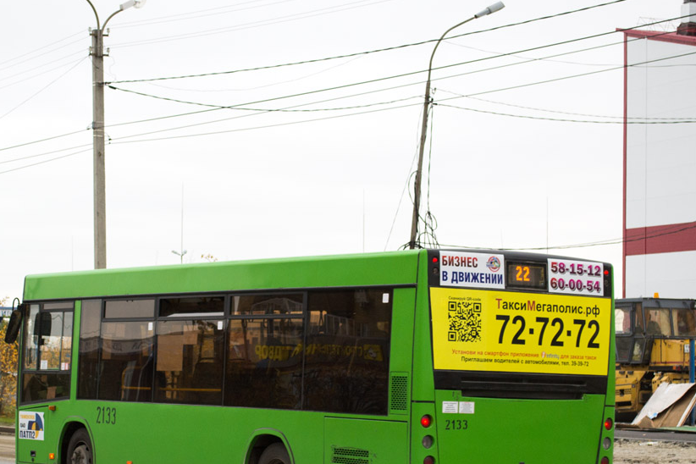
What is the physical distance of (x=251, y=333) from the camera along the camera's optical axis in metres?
12.4

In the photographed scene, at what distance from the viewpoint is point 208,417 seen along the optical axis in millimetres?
12873

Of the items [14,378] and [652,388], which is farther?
[14,378]

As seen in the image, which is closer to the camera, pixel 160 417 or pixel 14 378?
pixel 160 417

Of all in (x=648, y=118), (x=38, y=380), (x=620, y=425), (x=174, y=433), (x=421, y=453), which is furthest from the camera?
(x=648, y=118)

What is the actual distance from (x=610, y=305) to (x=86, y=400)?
22.3 ft

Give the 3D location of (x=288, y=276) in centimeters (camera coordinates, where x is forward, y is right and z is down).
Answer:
(1220, -63, 47)

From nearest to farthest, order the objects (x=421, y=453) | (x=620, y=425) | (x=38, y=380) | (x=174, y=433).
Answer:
(x=421, y=453) < (x=174, y=433) < (x=38, y=380) < (x=620, y=425)

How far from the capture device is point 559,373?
37.7 ft

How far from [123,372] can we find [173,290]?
144 cm

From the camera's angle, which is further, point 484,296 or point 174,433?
point 174,433

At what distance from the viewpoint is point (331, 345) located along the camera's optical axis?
457 inches

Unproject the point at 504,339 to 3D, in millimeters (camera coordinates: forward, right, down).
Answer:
(11197, 1503, 1032)

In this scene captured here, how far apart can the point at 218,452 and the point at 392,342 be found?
285 centimetres

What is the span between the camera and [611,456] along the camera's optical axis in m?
11.8

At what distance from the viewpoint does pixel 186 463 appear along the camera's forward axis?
1310 centimetres

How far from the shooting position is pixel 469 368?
432 inches

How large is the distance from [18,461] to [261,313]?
18.2 ft

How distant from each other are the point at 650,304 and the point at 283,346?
1959 centimetres

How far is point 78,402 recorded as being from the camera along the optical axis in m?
14.8

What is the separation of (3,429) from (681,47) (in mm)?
35722

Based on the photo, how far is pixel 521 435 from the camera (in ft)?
36.8

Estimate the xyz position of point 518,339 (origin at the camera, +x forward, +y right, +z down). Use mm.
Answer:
(11273, 1652, 1047)
